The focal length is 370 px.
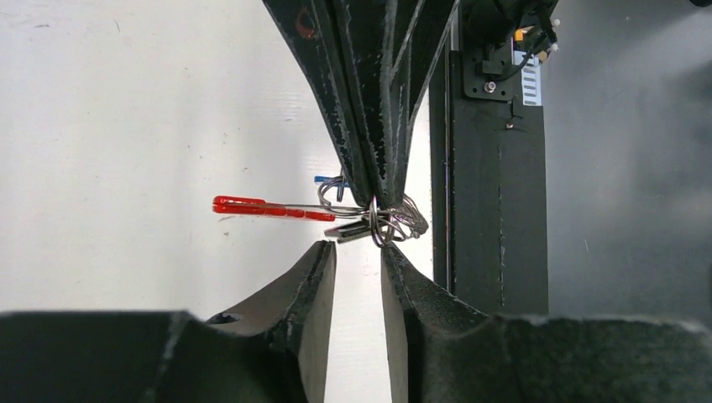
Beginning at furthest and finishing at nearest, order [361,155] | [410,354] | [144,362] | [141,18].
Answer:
1. [141,18]
2. [361,155]
3. [410,354]
4. [144,362]

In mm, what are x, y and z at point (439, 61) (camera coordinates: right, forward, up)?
(99, 456, 179)

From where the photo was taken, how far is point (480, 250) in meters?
0.445

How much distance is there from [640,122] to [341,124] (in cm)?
58.6

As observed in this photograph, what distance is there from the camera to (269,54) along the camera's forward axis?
40.9cm

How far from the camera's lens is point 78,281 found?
355mm

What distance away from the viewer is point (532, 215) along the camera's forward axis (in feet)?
1.515

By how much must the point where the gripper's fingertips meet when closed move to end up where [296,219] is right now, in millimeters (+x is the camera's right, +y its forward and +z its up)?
(-69, 253, 2)

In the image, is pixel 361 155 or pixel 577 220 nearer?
pixel 361 155

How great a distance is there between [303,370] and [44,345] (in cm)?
5.0

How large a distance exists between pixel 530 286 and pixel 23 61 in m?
0.607

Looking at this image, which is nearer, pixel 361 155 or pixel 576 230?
pixel 361 155

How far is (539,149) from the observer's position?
47.1cm

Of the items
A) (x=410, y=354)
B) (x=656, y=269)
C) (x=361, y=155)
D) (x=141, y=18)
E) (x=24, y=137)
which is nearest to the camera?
(x=410, y=354)

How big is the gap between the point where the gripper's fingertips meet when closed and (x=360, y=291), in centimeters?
27.3

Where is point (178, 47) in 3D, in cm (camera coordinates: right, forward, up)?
(-19.7, 39.1, 17.0)

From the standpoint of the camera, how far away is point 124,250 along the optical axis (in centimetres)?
36.5

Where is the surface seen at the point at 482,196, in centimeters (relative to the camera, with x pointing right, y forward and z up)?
(15.1, 45.1, 1.0)

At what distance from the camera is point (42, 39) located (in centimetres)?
36.5

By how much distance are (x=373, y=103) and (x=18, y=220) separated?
42.5cm

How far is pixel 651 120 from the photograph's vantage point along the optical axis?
51.5cm

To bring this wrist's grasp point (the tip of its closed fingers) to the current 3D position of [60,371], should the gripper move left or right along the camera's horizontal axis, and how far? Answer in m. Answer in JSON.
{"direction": "left", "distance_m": 0.024}

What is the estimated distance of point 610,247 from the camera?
0.486m

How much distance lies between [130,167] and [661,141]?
0.685 meters

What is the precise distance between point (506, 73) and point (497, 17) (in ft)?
0.235

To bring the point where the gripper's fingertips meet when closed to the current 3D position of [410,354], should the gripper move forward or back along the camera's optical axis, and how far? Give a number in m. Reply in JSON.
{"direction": "back", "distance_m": 0.087}

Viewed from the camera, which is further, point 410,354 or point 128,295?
point 128,295
